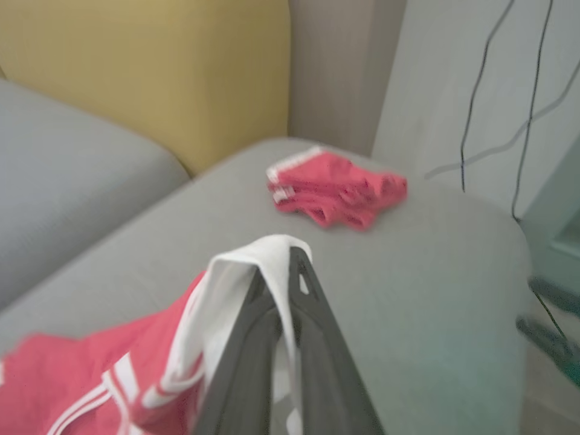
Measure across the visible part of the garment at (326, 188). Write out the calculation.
Physical size ≈ 17.2 cm
Edges: (268, 168), (382, 209)
Size in the image = sqrt((382 - 268)^2 + (209 - 168)^2) = 121 px
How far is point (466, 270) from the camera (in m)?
0.371
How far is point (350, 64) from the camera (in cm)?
68.3
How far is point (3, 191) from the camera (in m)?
0.488
